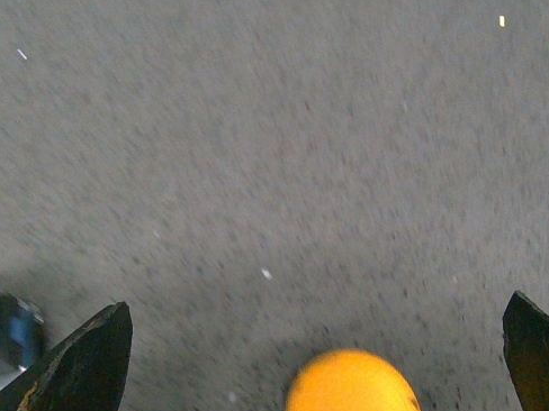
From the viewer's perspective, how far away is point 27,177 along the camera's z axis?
0.242m

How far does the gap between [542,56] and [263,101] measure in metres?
0.229

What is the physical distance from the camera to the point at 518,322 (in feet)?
0.309

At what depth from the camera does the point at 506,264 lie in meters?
0.241

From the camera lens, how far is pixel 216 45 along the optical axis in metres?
0.322

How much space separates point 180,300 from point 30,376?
0.459ft

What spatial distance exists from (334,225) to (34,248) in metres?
0.154

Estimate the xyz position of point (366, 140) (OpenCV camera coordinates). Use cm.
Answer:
(5.7, -4.0, 28.3)

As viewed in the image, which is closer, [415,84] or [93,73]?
[93,73]

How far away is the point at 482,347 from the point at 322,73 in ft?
0.660

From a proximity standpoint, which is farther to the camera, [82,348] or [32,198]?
[32,198]

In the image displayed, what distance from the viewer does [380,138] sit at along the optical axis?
285mm

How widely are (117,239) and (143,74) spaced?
0.126 meters

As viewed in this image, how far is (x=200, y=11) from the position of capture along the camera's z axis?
1.126 ft

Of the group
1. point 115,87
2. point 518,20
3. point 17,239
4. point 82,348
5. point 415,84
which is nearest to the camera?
point 82,348

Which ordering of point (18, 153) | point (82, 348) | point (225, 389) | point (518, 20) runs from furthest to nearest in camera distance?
point (518, 20) > point (18, 153) > point (225, 389) > point (82, 348)

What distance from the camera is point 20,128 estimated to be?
0.858 feet

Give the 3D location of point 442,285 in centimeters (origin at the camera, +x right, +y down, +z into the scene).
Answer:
(8.6, 4.1, 23.0)

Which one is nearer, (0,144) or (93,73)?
(0,144)

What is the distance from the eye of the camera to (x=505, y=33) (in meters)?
0.365

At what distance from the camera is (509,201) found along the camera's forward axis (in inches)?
10.46

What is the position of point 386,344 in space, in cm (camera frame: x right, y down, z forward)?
(5.3, 6.5, 21.0)

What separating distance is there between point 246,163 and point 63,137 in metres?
0.108
